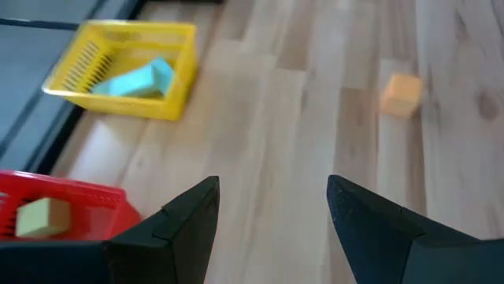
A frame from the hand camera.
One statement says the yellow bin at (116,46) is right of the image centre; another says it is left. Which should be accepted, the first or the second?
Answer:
The second.
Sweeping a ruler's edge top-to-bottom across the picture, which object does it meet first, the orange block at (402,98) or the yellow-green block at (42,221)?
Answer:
The orange block.
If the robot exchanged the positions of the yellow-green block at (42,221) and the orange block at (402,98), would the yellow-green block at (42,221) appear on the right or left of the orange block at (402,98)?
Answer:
Right.
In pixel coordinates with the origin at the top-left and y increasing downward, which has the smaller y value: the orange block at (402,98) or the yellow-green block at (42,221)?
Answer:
The orange block.
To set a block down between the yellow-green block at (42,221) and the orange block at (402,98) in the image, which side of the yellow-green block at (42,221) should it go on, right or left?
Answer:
Right.
